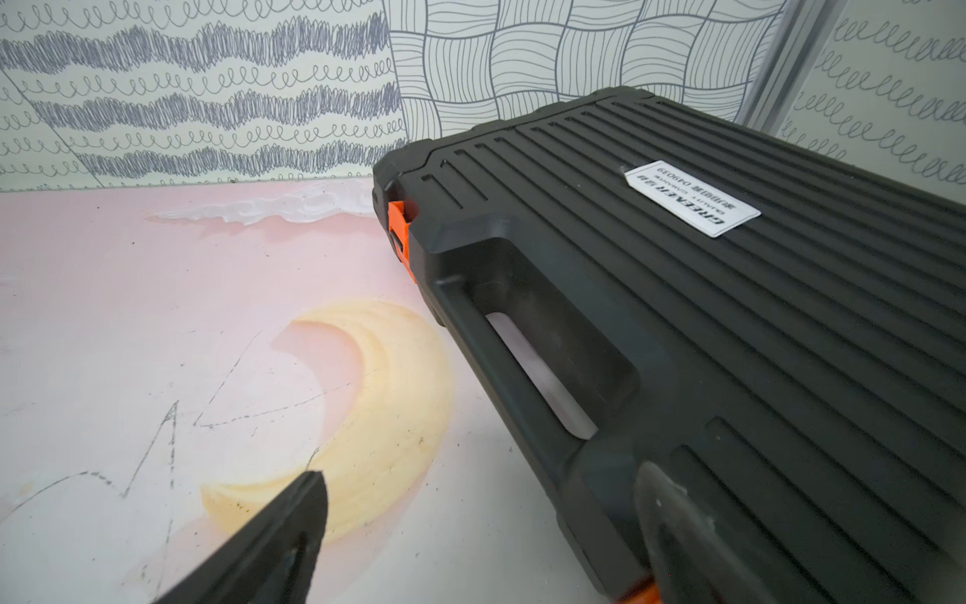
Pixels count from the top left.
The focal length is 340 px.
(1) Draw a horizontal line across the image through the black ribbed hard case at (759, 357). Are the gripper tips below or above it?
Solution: In the image, the gripper tips are below the black ribbed hard case at (759, 357).
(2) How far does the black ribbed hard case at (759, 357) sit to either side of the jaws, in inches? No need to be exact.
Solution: Should be 4 in to the right.
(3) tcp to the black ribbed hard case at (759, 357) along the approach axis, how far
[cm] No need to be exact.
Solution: 4 cm or so.
